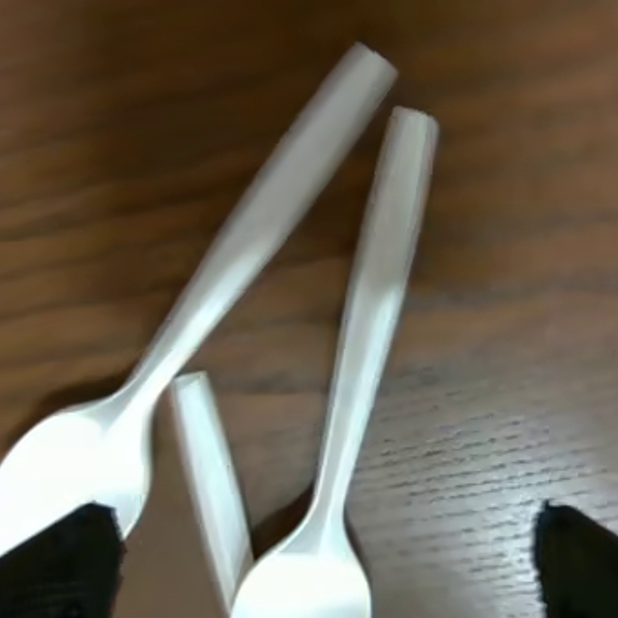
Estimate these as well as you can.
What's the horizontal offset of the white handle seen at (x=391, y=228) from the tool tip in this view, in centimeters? right: 1.8
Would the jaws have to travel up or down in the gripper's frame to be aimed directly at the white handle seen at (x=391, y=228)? up
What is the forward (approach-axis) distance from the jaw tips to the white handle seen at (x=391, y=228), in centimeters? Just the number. 6.5
